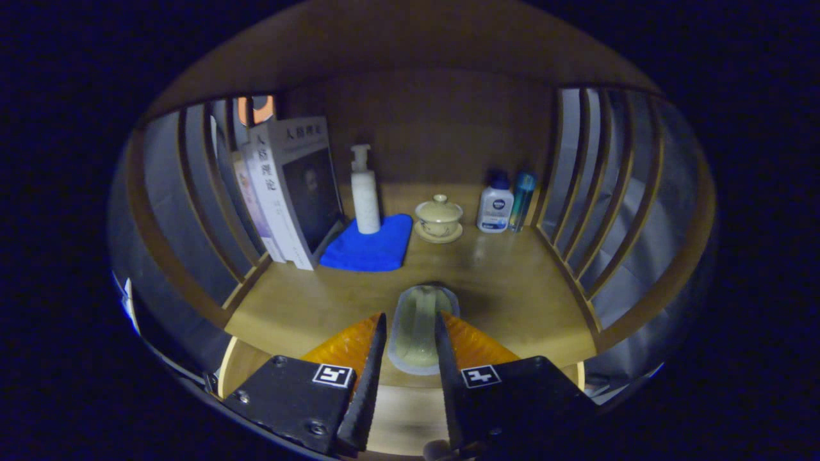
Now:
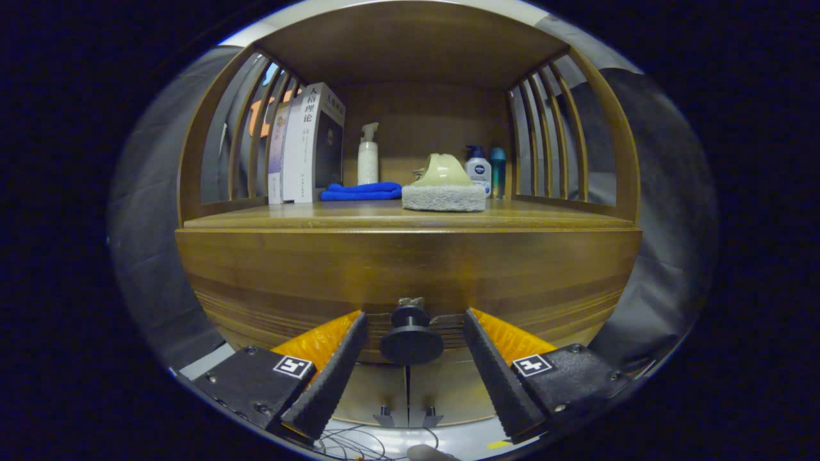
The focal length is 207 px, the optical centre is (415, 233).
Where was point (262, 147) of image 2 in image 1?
[240, 211]
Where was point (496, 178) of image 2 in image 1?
[516, 208]
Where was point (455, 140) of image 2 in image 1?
[475, 159]
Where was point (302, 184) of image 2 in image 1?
[295, 250]
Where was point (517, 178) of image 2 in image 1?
[544, 206]
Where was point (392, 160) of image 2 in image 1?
[395, 186]
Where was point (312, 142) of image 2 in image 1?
[288, 213]
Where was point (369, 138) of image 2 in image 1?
[362, 165]
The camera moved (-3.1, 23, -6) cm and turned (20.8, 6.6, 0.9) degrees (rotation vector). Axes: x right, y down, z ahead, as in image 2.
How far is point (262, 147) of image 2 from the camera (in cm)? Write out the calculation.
Match in image 1: (240, 211)
Lens distortion: too large to triangulate
Depth by eye ≈ 26.8 cm
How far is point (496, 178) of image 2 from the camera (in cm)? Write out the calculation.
Match in image 1: (516, 208)
Lens distortion: too large to triangulate
Depth by eye ≈ 44.5 cm
